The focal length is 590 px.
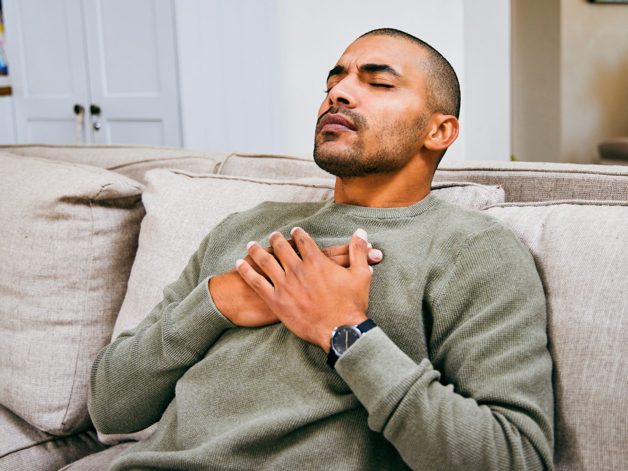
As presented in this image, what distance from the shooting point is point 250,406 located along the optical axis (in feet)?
2.74

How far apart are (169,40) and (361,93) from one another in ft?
6.69

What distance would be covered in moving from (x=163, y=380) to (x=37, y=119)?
9.63 ft

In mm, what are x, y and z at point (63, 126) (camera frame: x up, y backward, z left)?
(598, -3272, 1374)

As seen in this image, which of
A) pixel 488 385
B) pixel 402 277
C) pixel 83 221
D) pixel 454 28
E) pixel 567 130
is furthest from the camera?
pixel 567 130

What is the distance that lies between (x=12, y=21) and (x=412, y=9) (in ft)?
7.45

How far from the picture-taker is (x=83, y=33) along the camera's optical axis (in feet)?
10.0

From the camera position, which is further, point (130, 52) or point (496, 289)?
point (130, 52)

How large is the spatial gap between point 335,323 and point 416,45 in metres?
0.56

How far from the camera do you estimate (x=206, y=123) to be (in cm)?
287

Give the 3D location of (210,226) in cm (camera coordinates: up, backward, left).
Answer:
(2, -120, 21)

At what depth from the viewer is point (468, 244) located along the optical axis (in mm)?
850

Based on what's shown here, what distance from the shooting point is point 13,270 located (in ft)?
4.22

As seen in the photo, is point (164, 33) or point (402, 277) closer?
point (402, 277)

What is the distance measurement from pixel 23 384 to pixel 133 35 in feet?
6.96

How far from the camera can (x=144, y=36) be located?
2.87 m

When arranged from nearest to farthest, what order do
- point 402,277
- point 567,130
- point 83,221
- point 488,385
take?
point 488,385 → point 402,277 → point 83,221 → point 567,130

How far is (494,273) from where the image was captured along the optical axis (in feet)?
2.62

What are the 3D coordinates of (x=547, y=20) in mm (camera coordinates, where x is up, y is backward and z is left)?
(1628, -4475, -1768)

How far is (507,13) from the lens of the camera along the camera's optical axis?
8.18 ft

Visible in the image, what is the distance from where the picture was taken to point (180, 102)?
9.22 feet

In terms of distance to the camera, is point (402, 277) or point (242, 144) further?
point (242, 144)

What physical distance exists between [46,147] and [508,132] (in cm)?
189
